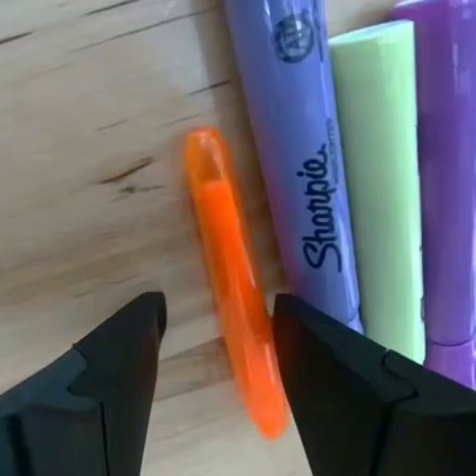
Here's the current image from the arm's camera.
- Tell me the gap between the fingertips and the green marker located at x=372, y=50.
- The green marker located at x=372, y=50 sits 0.068m from the gripper's fingertips.
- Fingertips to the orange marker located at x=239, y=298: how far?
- Straight-line range from the fingertips to the orange marker located at x=239, y=298: 0.011m.
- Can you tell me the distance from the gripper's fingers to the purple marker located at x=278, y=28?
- Distance from the fingertips to the purple marker located at x=278, y=28: 0.067m.
